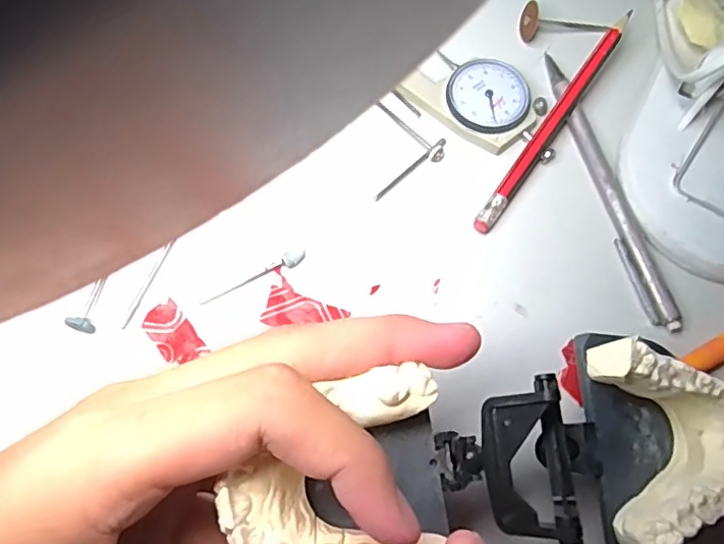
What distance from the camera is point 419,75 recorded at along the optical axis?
26.0 centimetres

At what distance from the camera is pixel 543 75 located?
10.58 inches

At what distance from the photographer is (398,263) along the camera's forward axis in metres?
0.240

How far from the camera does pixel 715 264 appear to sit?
23.0 centimetres

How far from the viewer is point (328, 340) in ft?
0.510

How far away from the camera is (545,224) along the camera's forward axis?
0.809 feet

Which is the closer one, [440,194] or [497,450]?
[497,450]

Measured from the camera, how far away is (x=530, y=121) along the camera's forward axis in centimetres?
25.5

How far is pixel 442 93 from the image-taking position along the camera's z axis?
0.258 metres

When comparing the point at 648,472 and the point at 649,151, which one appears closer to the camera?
the point at 648,472

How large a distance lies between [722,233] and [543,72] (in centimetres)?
10.8

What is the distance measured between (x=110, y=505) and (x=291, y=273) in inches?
5.02

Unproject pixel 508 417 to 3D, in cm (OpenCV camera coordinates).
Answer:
(4.4, 4.3, 17.0)

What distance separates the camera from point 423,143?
0.256 meters

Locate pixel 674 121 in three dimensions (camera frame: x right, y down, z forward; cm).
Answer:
(14.0, -6.7, 25.0)

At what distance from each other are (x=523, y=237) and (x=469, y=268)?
1.12 inches

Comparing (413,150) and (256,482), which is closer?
(256,482)

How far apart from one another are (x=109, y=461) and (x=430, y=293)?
0.472ft

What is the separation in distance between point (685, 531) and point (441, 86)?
0.642 ft

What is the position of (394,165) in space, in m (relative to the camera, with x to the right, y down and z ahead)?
(0.015, -0.048, 0.252)

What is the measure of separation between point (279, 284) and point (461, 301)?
75mm

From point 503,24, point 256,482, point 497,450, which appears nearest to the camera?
point 256,482

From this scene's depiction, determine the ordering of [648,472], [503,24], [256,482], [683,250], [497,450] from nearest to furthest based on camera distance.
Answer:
[256,482] < [497,450] < [648,472] < [683,250] < [503,24]
